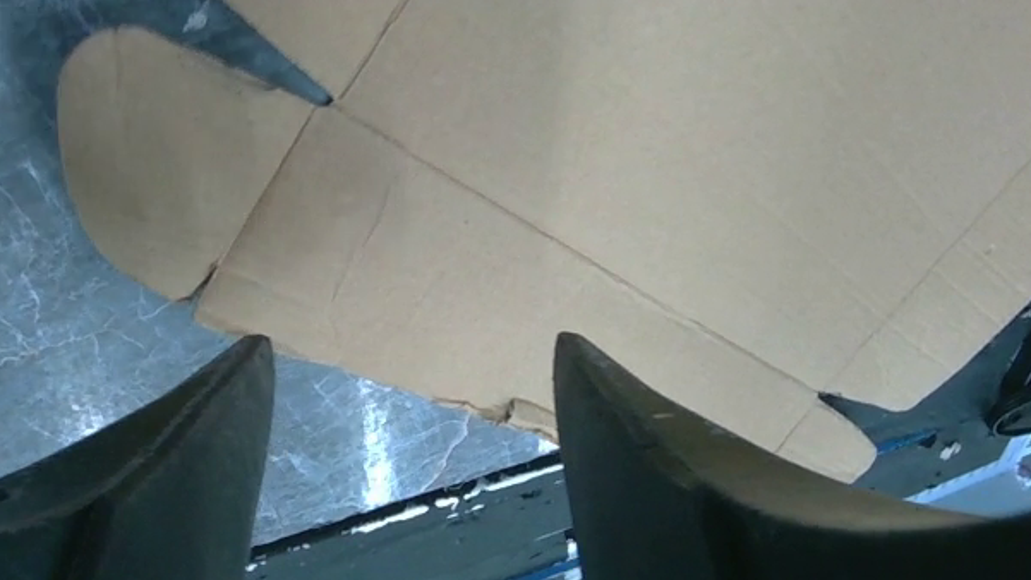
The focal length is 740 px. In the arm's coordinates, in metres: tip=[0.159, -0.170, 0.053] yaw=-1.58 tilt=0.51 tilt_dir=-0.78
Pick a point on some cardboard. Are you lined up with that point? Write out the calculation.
Cardboard: pixel (724, 134)
Spot straight below the gripper: (350, 254)
Offset right in the image ≈ 0.113 m
Offset up in the image ≈ 0.014 m
Image right, in the arm's axes = (cos(yaw), sin(yaw)) = (cos(-1.58), sin(-1.58)) = (-0.009, -1.000)
Image up, in the arm's axes = (-sin(yaw), cos(yaw)) = (1.000, -0.009)
Move = offset right × image right + offset up × image up = 0.113 × (-0.009, -1.000) + 0.014 × (1.000, -0.009) = (0.013, -0.113) m
Target = tip + move = (0.159, -0.170) + (0.013, -0.113) = (0.172, -0.283) m
Length of the move = √(0.013² + (-0.113)²) = 0.114 m
Lined up (within 0.02 m)? 0.114 ≥ 0.02, so no
